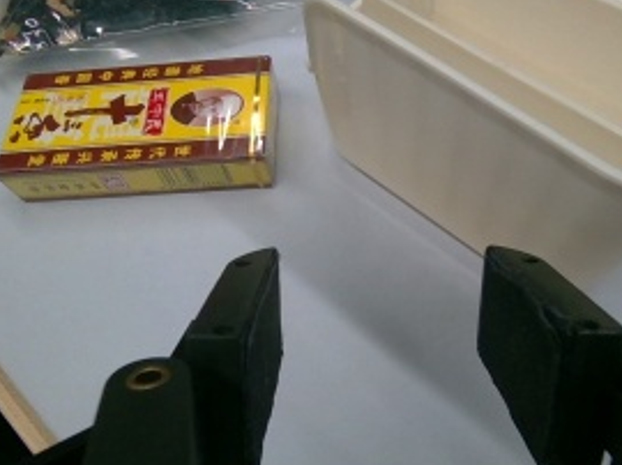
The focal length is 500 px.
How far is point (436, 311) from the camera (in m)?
0.195
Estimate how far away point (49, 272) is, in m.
0.217
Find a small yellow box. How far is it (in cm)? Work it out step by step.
Location: (146, 130)
Edge pixels: (5, 136), (272, 121)
Size in pixels = √((272 - 5)² + (136 - 121)²) = 267 px
Actual size ≈ 12.0 cm
Distance from the camera = focal length · actual size / size in pixels = 500 · 12.0 / 267 = 22.5 cm
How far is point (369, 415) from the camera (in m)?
0.180
